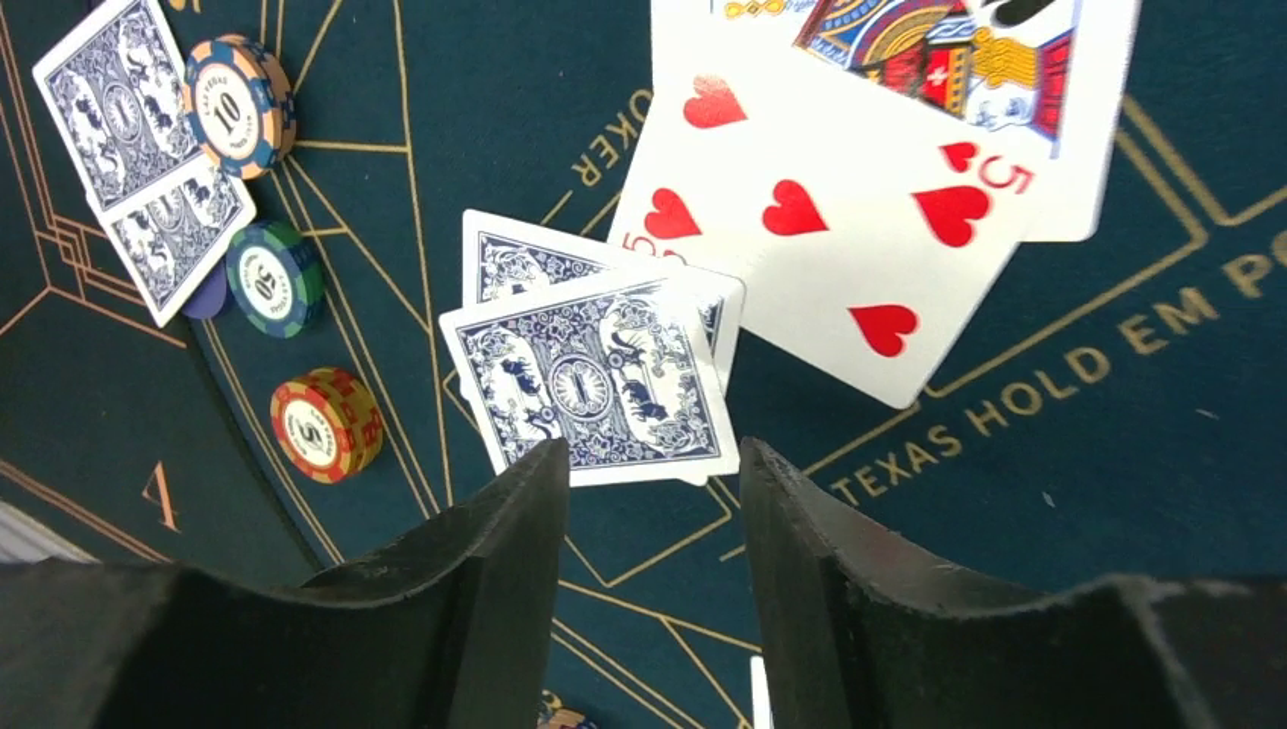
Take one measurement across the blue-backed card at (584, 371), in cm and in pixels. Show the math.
True size ≈ 6.3 cm
Edge pixels: (563, 284), (612, 482)
Apparent size = √((612 − 563)² + (482 − 284)²) = 204 px
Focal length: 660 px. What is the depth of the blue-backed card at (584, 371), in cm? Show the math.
Depth = focal length × true size ÷ apparent size = 660 × 6.3 ÷ 204 = 20.4 cm
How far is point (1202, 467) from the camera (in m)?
0.14
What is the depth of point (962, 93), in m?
0.13
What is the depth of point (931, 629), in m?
0.05
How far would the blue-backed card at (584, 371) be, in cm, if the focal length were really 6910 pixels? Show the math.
Depth = focal length × true size ÷ apparent size = 6910 × 6.3 ÷ 204 = 213.4 cm
